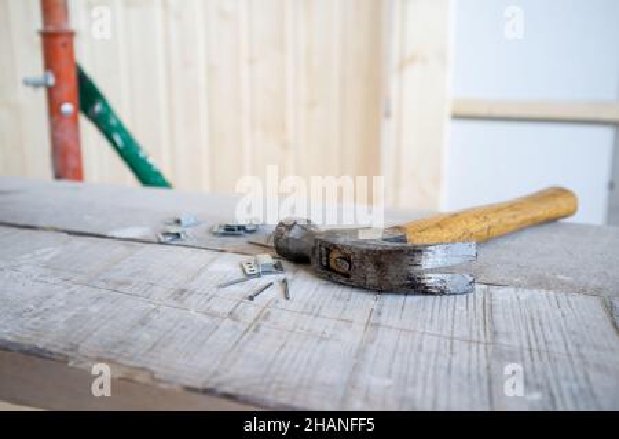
**How far does the wooden hammer handle lie from the point of view of this shot?**
73.8 cm

**How far does the hammer lie from the point of view of this shot?**
61.5 cm

**Roughly how far is the wooden hammer handle seen at 493,218 from the hammer seen at 416,245 in the actual scene?**
14.9 cm

